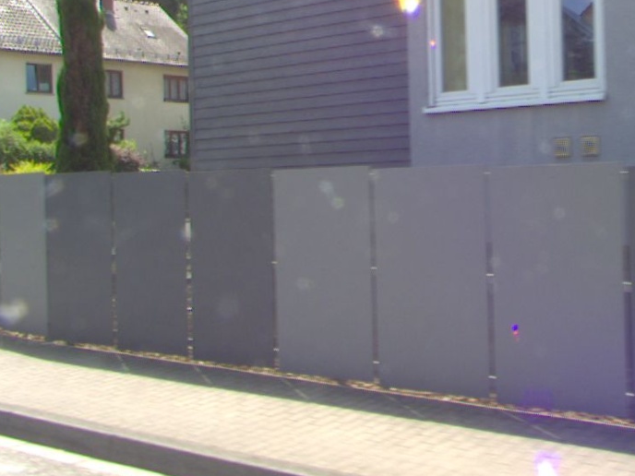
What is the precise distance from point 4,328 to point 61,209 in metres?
1.57

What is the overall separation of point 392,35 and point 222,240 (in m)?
3.82

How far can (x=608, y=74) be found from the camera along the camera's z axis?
6854 millimetres

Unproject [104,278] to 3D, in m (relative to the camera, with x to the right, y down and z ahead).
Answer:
(-1.73, 0.31, 7.99)

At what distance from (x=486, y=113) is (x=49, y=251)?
4031mm

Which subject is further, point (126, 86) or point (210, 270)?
point (126, 86)

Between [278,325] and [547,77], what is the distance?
9.63 ft

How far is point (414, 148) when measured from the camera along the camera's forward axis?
31.9 ft

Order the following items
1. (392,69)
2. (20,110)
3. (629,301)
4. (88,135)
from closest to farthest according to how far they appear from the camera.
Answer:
1. (629,301)
2. (392,69)
3. (88,135)
4. (20,110)

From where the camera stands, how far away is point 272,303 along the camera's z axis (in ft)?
22.2

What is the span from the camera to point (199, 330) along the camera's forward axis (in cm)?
725

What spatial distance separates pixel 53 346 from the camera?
820 cm

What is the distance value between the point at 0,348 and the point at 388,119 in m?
4.34

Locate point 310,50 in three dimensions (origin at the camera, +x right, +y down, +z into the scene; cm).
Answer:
(-7, -211, 1063)

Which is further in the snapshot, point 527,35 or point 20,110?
point 20,110

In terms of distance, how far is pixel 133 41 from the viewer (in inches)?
1901

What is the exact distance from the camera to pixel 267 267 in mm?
6758

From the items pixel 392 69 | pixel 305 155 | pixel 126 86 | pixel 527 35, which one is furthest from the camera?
pixel 126 86

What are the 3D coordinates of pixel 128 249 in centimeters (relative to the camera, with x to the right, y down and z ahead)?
(-150, 7, 777)

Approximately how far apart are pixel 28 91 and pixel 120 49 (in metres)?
5.29

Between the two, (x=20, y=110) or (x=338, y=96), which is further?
(x=20, y=110)

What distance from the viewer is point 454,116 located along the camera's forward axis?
311 inches

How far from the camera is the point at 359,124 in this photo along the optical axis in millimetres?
10212
